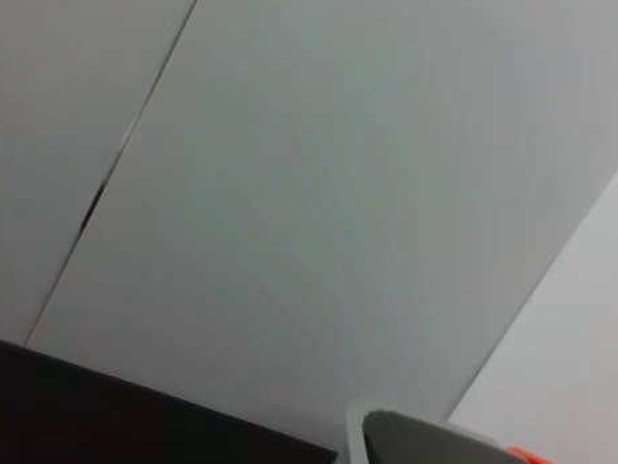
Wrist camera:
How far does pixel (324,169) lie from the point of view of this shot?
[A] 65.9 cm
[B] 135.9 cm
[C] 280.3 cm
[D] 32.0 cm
[A] 65.9 cm
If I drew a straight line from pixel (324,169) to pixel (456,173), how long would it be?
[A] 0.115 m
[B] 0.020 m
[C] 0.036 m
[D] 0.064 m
[A] 0.115 m
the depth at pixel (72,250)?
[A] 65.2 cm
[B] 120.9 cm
[A] 65.2 cm
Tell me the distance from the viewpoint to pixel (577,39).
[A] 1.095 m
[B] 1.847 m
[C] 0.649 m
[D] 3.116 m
[C] 0.649 m
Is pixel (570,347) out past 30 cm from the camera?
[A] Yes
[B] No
[A] Yes
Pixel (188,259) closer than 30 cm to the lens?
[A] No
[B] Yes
[A] No
